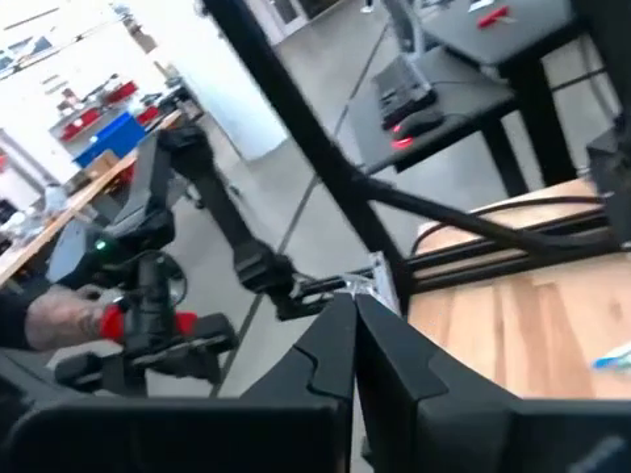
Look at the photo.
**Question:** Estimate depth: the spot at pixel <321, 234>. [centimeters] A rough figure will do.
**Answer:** 275 centimeters.

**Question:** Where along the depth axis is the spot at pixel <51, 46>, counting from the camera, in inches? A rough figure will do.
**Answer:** 172 inches.

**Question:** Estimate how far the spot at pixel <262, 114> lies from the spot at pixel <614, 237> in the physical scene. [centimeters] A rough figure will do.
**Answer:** 411 centimeters.

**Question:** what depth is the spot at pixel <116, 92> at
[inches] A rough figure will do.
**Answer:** 186 inches.

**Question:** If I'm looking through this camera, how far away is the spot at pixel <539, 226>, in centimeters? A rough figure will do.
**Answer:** 64 centimeters.

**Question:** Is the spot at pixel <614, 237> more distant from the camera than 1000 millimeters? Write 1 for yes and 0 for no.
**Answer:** 0

